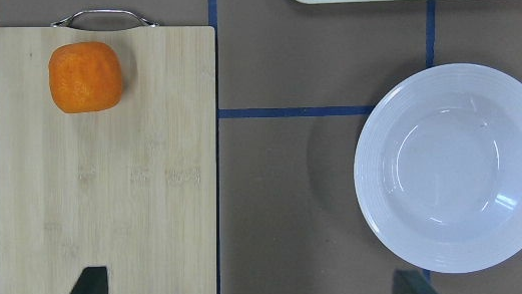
Operator: Please tell me the depth of the orange seen at (85,77) as seen from the camera. Roughly is fine.
Robot: It's roughly 17 inches from the lens.
Operator: Grasp planning: width of the orange seen at (85,77)? Roughly is fine.
Robot: Approximately 3 inches.
